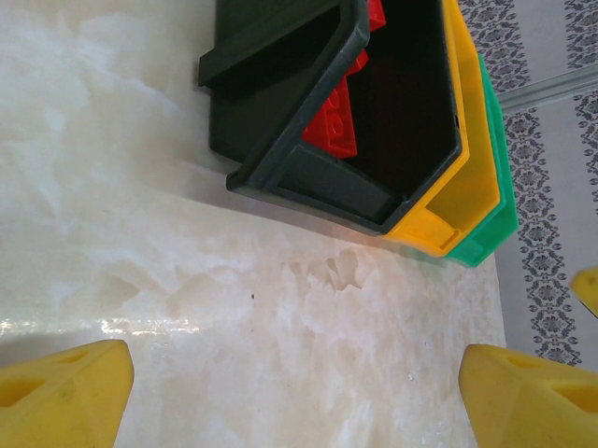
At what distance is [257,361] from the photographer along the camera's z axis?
0.164 metres

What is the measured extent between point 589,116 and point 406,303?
0.699m

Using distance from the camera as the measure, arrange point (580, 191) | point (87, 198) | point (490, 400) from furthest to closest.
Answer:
point (580, 191), point (87, 198), point (490, 400)

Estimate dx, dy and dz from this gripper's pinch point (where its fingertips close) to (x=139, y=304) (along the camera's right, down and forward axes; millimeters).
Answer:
(-53, -8, 31)

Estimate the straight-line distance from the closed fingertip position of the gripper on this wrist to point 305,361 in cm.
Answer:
10.5

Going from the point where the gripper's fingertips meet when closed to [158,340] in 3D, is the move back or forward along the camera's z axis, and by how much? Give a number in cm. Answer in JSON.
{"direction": "forward", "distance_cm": 3.4}

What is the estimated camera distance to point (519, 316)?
2.394ft

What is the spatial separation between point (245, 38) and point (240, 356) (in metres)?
0.129

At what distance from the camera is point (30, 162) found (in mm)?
104

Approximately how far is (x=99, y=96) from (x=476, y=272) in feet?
1.835

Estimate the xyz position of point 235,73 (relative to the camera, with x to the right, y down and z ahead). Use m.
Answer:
(-0.023, -0.061, 0.145)

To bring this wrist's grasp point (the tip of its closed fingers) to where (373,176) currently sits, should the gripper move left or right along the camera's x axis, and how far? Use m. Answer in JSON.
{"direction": "right", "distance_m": 0.047}

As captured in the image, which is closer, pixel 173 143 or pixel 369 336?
pixel 173 143

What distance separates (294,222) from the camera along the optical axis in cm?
20.2

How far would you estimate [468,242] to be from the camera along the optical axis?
1.090 feet

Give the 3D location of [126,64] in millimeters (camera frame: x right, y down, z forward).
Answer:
(-61, -59, 133)

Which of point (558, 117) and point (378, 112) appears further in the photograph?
point (558, 117)

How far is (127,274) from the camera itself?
12.3 cm

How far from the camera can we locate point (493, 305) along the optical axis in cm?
62.1

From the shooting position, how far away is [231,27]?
163 millimetres

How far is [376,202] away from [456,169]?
0.180 ft

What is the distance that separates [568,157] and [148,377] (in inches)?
34.55

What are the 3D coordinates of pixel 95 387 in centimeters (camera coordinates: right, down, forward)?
(-4.3, 3.5, 7.9)

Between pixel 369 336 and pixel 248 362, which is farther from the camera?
pixel 369 336

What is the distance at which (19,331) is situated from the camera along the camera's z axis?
97 mm

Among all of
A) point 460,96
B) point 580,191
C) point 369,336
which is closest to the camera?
point 460,96

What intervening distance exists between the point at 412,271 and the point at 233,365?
0.228m
